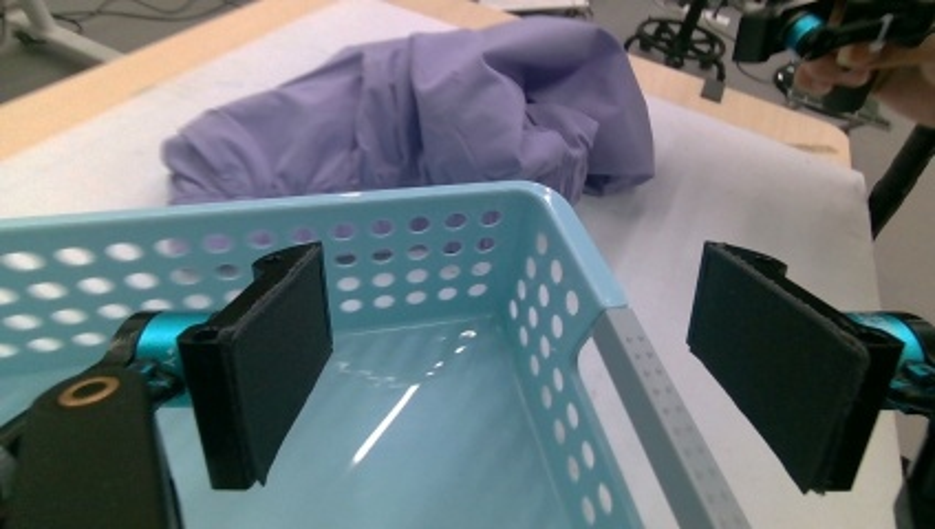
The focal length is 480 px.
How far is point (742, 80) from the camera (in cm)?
197.7
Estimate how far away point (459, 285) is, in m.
0.228
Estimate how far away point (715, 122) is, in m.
0.421
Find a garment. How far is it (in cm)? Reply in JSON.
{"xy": [442, 104], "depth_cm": 23.0}
